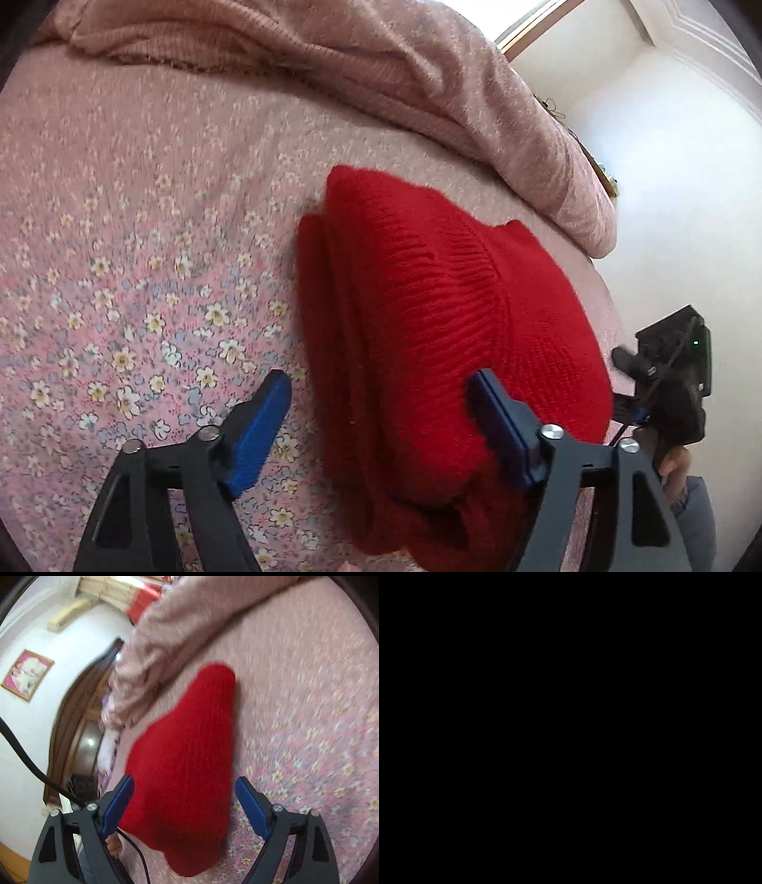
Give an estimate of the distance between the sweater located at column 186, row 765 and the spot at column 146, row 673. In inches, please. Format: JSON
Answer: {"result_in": 13.5}
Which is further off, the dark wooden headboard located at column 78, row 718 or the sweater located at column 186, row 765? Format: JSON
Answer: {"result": "dark wooden headboard"}
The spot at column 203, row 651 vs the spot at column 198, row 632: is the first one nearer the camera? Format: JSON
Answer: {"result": false}
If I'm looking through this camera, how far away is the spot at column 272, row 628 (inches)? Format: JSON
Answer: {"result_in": 6.0}
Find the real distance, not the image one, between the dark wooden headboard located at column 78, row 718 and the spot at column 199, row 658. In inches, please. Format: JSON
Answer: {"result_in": 54.0}
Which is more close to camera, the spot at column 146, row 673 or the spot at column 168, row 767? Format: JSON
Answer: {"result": "spot at column 168, row 767"}
